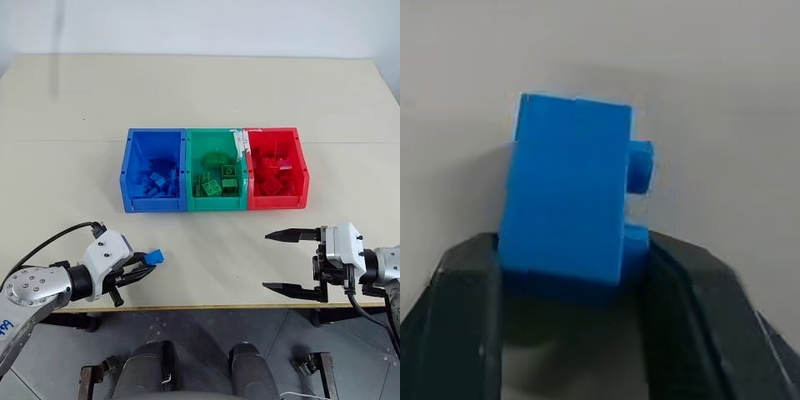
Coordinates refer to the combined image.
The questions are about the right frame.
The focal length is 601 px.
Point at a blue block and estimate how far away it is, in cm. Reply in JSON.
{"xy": [570, 199], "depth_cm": 9.0}
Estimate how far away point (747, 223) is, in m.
0.11
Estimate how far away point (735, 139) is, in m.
0.12
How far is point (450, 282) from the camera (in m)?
0.07
